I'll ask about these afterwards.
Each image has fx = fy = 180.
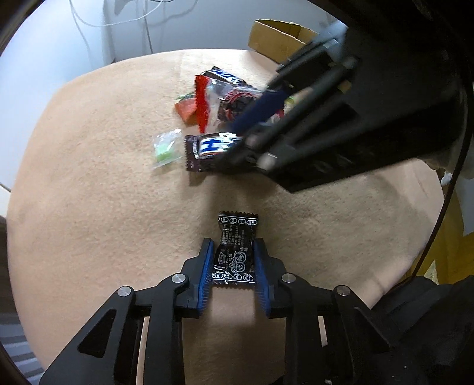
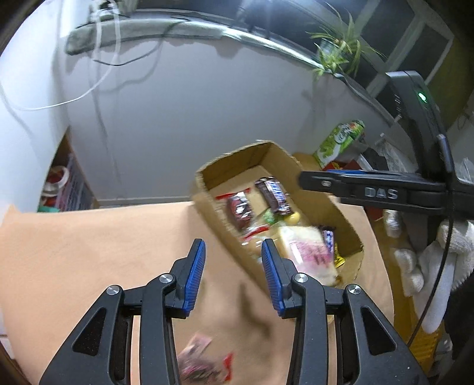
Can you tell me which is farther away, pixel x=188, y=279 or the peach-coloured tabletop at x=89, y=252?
The peach-coloured tabletop at x=89, y=252
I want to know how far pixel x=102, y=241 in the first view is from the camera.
4.2 in
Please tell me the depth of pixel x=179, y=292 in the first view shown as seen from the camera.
2.8 in
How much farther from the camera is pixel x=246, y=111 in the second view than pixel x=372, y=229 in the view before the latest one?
17.3 in
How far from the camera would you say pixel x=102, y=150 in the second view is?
21.3 in
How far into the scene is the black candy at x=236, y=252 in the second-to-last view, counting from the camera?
4.6 in
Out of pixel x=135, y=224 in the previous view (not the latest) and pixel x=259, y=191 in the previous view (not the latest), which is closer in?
Pixel x=135, y=224 in the previous view (not the latest)
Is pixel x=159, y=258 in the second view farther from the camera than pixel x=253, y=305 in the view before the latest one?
Yes
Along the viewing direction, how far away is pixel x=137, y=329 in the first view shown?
2.1 in
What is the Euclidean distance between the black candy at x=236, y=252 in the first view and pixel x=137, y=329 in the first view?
3.1 in
